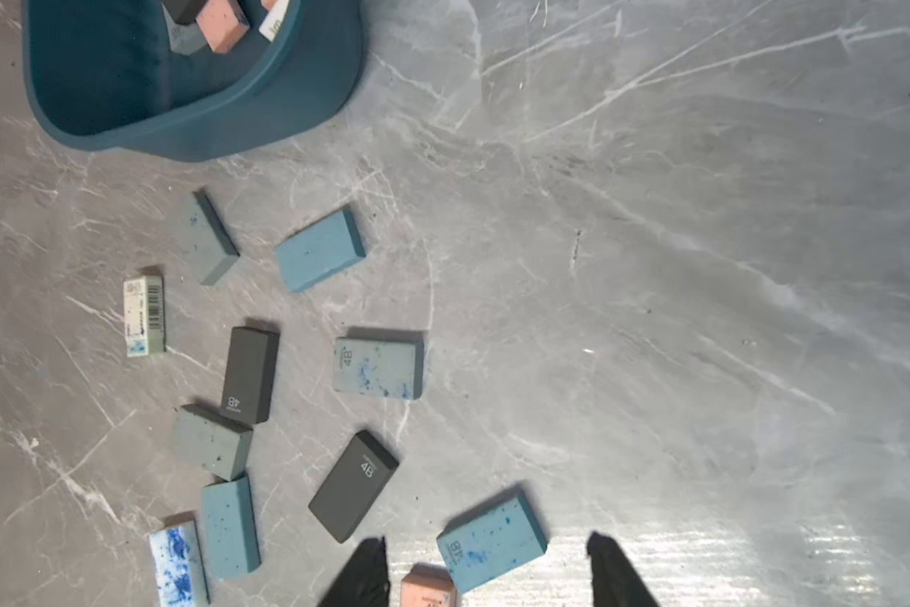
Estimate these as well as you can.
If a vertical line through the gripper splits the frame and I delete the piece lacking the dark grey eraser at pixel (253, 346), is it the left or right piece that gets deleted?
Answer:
right
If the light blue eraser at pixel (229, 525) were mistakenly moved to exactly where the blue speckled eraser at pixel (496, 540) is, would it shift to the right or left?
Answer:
right
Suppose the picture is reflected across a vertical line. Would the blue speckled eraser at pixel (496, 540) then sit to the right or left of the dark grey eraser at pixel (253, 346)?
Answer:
left
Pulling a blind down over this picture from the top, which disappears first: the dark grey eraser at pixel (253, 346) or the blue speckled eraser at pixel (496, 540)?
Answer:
the dark grey eraser
